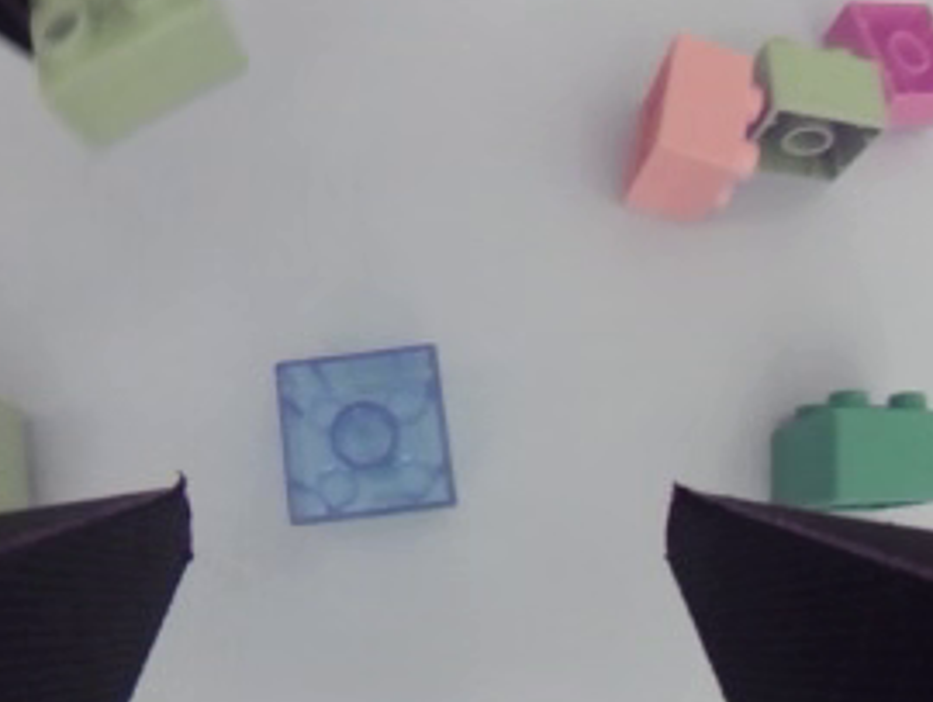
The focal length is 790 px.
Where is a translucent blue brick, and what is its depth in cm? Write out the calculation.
Position in the image: (357, 399)
Opposite edges: (353, 353), (373, 514)
Size in pixels = √((373 − 353)² + (514 − 353)²) = 162 px
True size ≈ 3.1 cm
Depth = focal length × true size / size in pixels = 790 × 3.1 / 162 = 15.1 cm
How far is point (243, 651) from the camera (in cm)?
15.4
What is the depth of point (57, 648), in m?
0.067
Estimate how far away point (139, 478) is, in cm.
16.4
